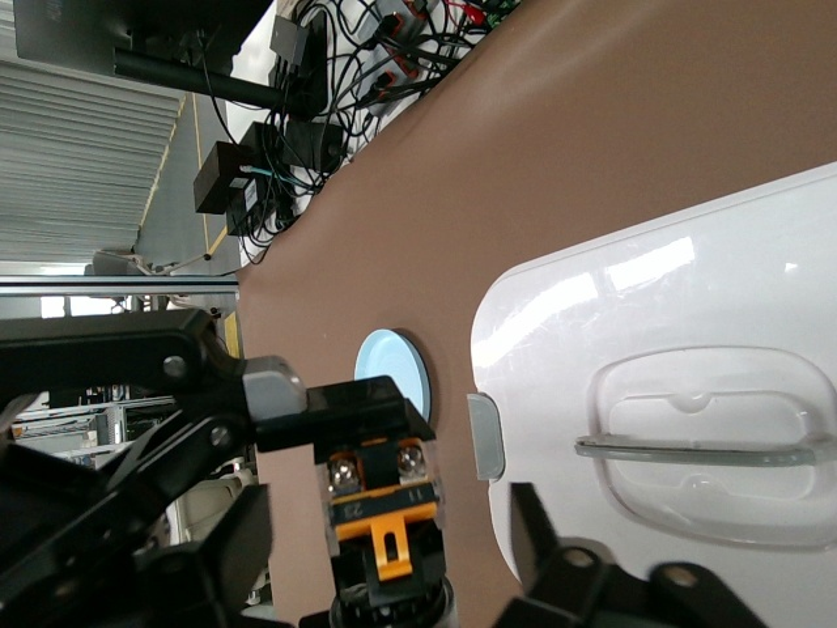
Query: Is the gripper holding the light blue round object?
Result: No, the light blue round object is resting on the brown surface.
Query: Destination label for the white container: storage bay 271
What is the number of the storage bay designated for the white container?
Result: Storage bay 271
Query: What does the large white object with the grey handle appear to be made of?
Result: It appears to be made of glossy plastic.
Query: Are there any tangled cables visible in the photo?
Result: Yes, there are.
